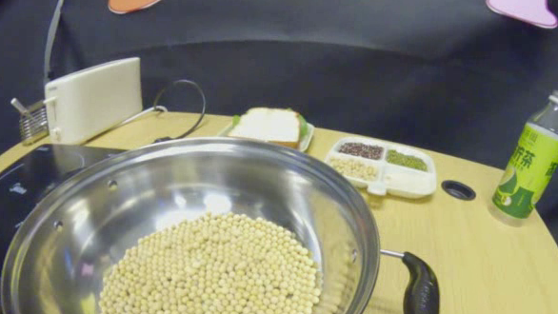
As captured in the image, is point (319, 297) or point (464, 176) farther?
point (464, 176)

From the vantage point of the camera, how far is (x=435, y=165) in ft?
1.582

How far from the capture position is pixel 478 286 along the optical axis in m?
0.214

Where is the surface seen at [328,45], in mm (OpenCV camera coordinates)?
(95, -297, 659)

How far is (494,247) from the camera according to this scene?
268 mm

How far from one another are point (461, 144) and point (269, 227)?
1.913 ft

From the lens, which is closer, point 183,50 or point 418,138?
point 418,138

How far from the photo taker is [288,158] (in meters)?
0.270

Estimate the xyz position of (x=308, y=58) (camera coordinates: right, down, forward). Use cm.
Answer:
(5.5, -26.4, 68.4)

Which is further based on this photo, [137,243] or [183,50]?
[183,50]

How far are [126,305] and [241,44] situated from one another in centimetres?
68.8

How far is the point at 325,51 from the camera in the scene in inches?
26.27

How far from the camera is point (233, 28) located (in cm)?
71.0

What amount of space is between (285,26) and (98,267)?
662 mm

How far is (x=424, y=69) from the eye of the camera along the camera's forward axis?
0.605m

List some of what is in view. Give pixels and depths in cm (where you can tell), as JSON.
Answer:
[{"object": "wire holder", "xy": [29, 121]}, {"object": "black cord", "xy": [202, 114]}, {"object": "green bottle", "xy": [530, 159], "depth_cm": 28.2}, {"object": "sandwich", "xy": [266, 127], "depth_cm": 50.1}, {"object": "white toaster", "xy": [91, 98]}, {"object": "wide steel pot", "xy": [60, 264]}]

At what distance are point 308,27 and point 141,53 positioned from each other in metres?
0.459

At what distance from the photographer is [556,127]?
25.6 centimetres
